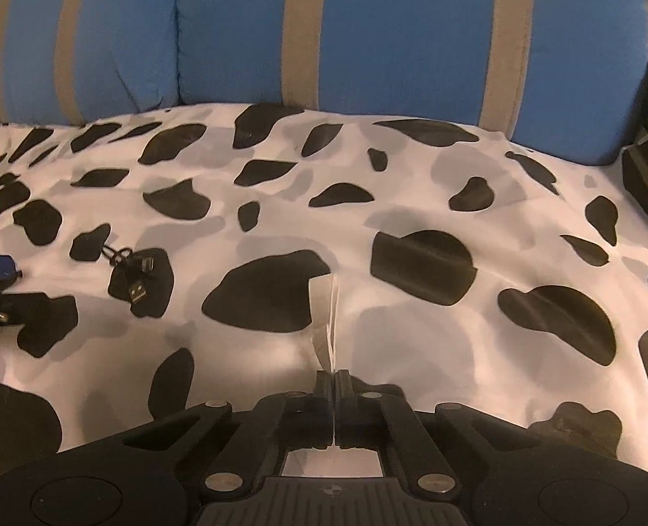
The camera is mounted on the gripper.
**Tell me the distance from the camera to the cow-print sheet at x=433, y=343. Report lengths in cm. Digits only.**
18.5

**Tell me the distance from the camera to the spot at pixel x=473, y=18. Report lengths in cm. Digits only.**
28.4

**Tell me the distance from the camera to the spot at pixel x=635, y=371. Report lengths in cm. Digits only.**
15.3

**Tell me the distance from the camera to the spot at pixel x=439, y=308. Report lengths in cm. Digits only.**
20.3

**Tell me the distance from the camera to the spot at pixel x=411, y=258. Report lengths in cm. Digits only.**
22.8

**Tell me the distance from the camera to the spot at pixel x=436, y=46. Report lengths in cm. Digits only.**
31.1

